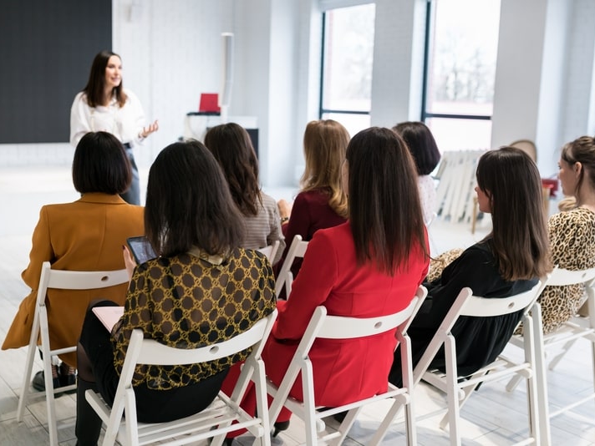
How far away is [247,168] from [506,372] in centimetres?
120

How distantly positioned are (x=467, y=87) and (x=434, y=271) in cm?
575

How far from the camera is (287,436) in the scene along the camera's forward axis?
2.54 meters

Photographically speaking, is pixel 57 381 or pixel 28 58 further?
pixel 28 58

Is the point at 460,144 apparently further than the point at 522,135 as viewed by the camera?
Yes

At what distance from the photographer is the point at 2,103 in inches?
313

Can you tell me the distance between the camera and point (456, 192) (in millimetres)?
7250

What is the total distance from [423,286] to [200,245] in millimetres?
895

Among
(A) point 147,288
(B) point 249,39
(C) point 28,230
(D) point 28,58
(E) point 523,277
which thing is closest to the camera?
(A) point 147,288

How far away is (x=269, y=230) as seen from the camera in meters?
2.76

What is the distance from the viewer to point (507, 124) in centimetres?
681

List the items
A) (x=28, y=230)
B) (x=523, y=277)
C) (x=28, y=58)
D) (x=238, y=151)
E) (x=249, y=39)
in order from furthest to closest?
1. (x=249, y=39)
2. (x=28, y=58)
3. (x=28, y=230)
4. (x=238, y=151)
5. (x=523, y=277)

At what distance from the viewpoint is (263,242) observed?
2735 mm

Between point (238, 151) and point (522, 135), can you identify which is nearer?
point (238, 151)

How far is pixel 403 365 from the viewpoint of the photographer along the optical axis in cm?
211

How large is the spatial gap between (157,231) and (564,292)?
5.45 ft

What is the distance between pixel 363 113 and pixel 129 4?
3.49 meters

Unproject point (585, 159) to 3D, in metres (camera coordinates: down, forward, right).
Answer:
(-0.25, 2.64, 1.15)

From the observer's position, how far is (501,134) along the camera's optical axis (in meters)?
6.88

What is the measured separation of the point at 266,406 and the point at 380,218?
2.06ft

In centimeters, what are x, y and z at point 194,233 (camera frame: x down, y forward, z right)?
(3, 167, -26)

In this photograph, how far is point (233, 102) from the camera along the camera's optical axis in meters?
10.2

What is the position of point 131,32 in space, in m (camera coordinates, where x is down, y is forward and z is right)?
(-2.59, 9.03, -2.26)
